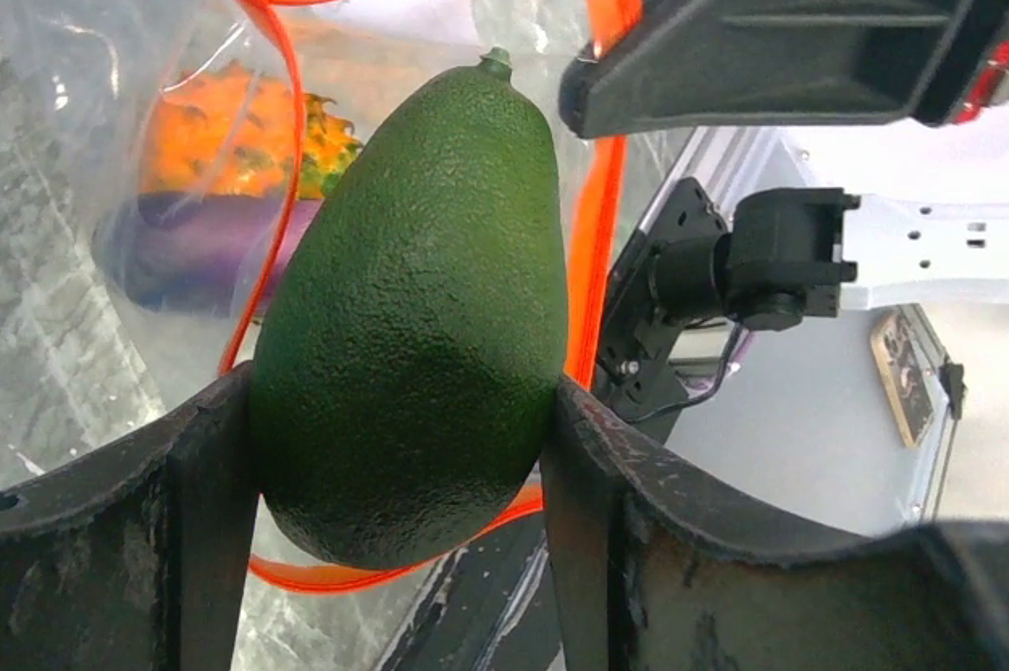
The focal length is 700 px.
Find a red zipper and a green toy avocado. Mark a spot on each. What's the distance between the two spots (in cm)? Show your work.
Red zipper: at (591, 225), depth: about 17.3 cm
Green toy avocado: at (414, 337), depth: about 11.2 cm
Gap across the image: about 4.9 cm
Depth gap = 17.3 - 11.2 = 6.1 cm
Distance = sqrt(gap across the image^2 + depth gap^2) = sqrt(4.9^2 + 6.1^2) = 7.8 cm
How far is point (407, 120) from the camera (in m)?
0.12
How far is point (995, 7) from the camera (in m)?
0.14
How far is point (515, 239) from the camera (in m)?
0.12
